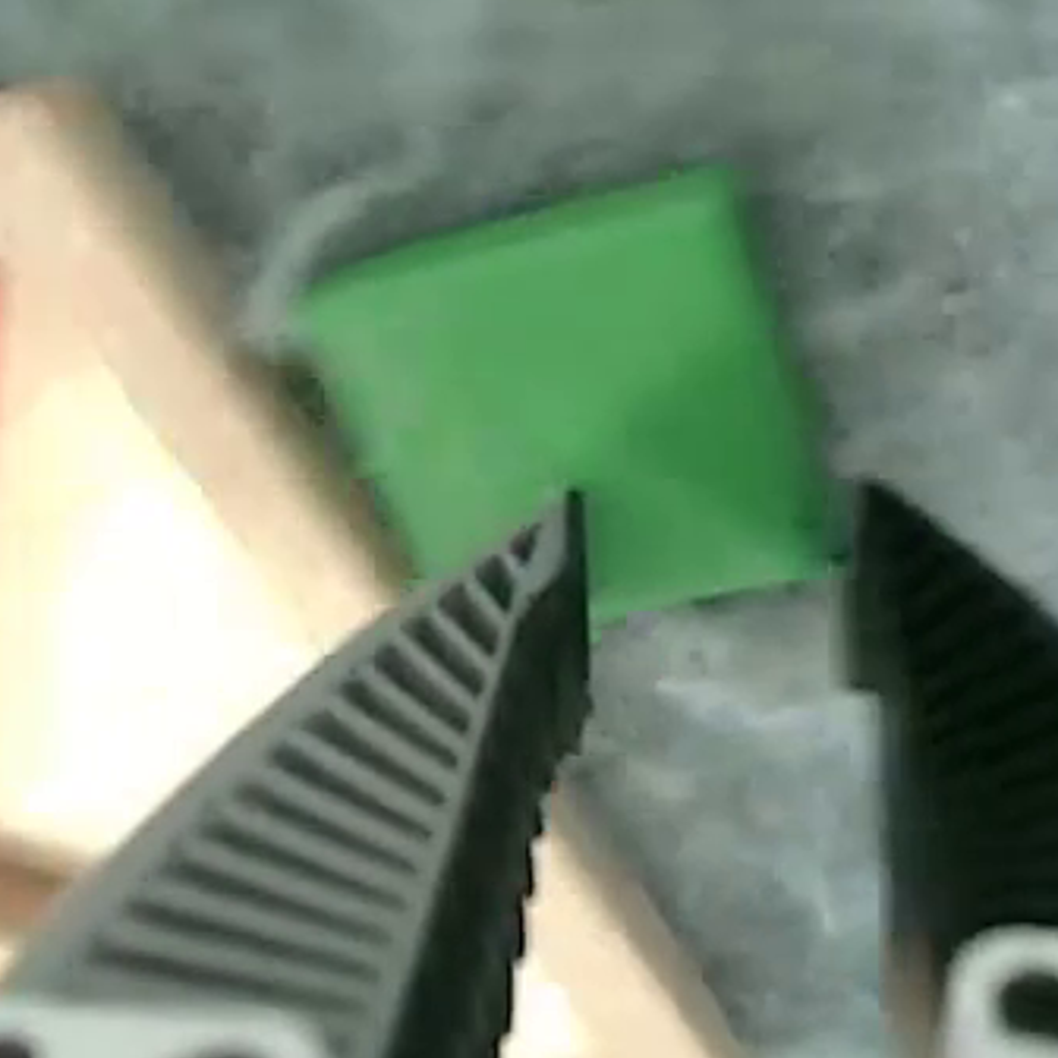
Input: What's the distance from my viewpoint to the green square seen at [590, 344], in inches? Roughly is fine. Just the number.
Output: 4
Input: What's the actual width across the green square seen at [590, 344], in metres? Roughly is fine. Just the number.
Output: 0.04
